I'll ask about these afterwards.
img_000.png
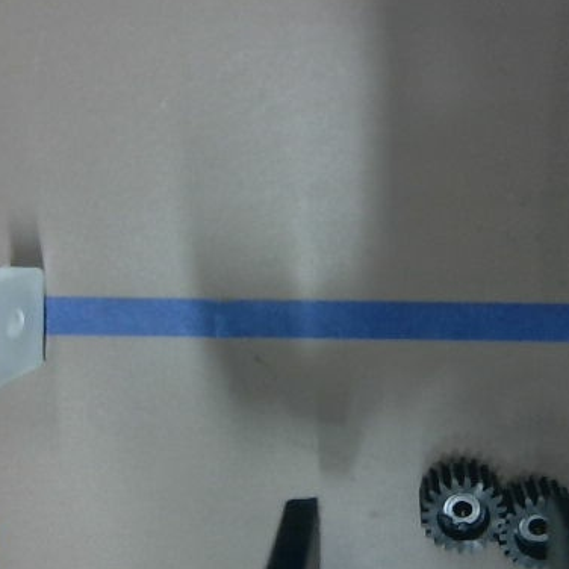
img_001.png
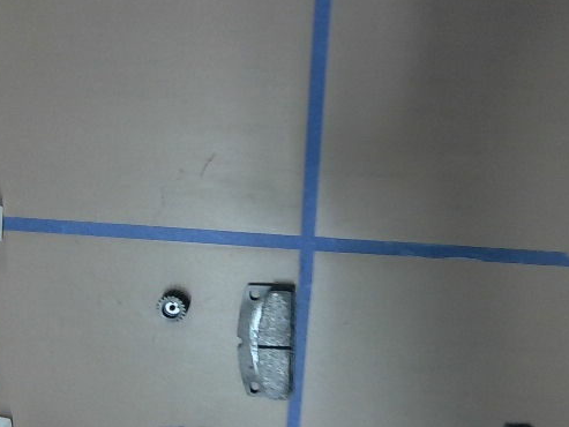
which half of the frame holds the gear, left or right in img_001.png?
left
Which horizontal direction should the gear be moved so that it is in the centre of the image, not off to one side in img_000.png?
left
